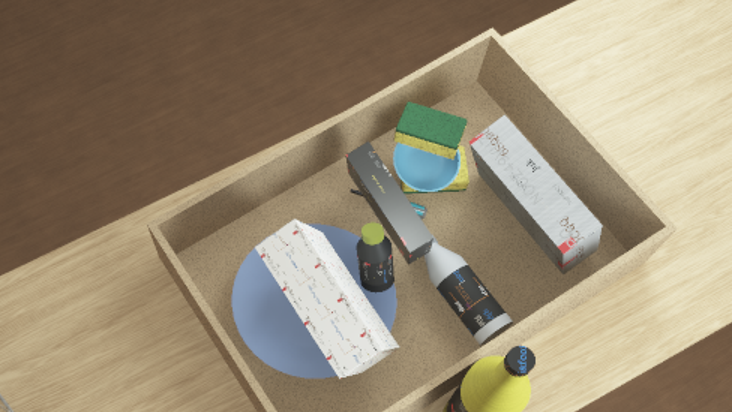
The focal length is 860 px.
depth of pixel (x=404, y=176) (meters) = 1.31
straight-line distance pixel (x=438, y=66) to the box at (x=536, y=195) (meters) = 0.26
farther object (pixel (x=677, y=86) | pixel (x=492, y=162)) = pixel (x=677, y=86)
